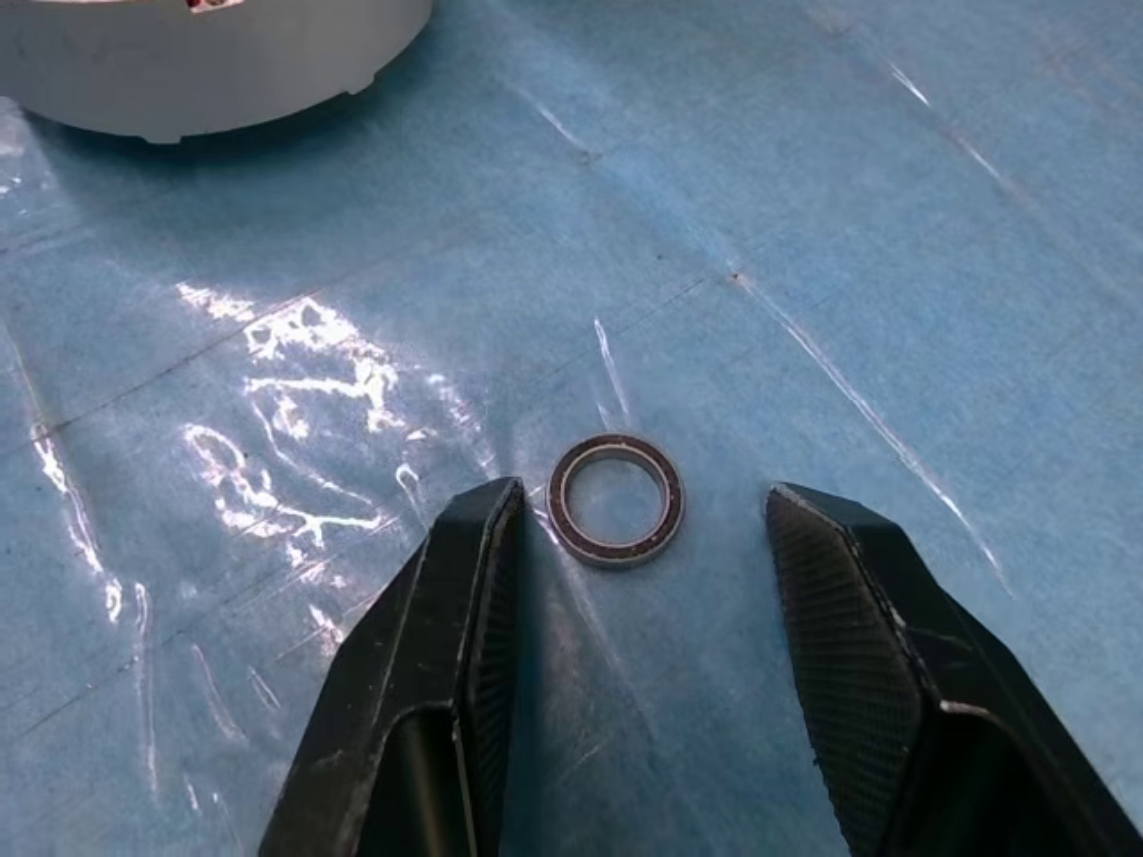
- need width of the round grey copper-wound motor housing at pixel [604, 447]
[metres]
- 0.020 metres
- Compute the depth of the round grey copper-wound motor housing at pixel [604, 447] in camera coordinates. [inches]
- 4.3 inches
